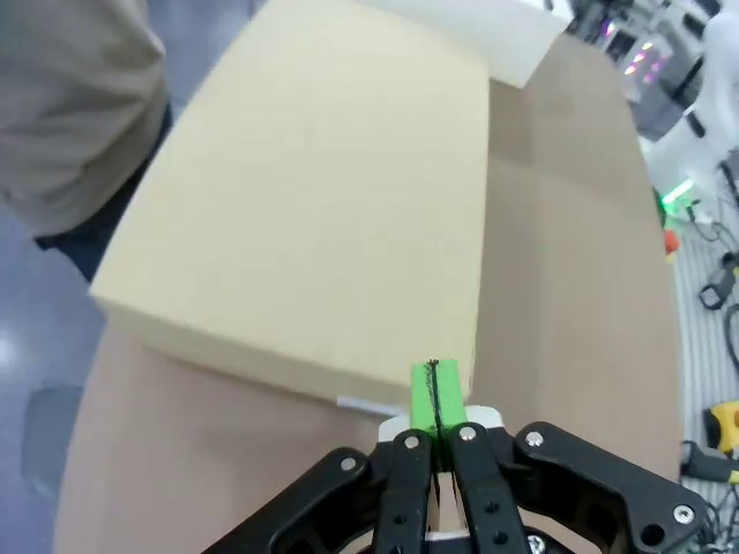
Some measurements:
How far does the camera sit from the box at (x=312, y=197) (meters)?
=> 0.241 meters
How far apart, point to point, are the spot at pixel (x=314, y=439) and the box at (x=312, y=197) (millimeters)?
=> 179 millimeters
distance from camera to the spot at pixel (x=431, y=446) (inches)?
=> 4.2 inches
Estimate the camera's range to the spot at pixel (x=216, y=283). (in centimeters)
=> 20.7 centimeters
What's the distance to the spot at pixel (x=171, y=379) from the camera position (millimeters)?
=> 300 millimeters
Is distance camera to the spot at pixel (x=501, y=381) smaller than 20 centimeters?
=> no
